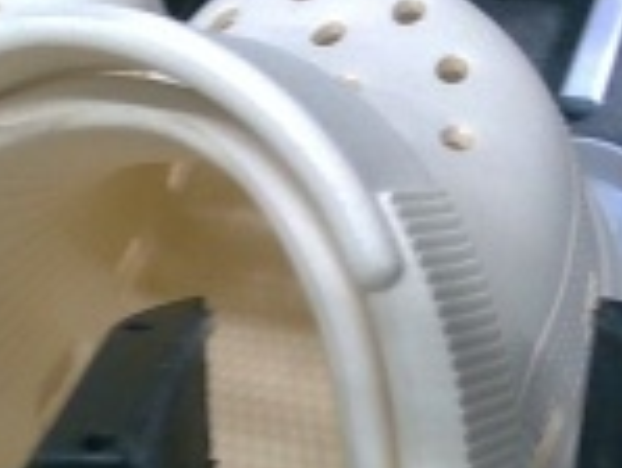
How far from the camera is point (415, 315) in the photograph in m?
0.091

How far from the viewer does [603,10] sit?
5.628 ft

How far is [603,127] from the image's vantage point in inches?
59.82

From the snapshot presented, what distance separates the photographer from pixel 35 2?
0.210 m

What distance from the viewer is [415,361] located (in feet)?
0.296

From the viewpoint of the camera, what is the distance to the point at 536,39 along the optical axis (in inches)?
68.04
